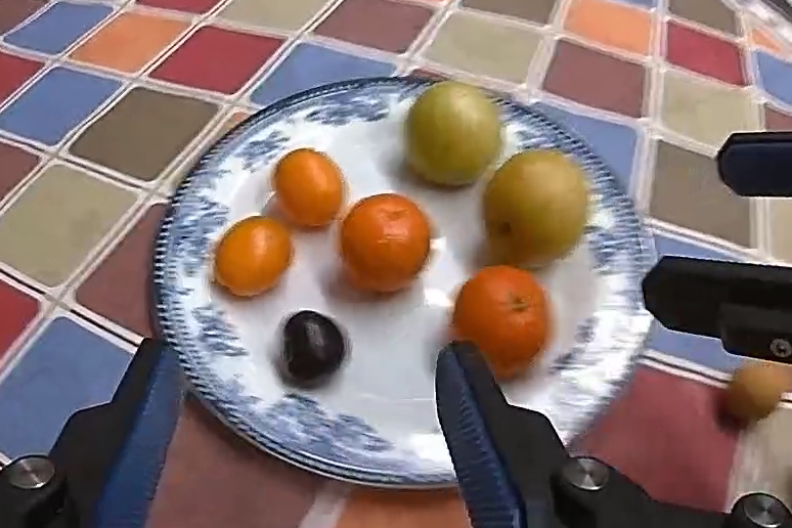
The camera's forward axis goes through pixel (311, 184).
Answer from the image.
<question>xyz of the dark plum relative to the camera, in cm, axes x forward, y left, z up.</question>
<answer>(22.3, -0.2, -5.4)</answer>
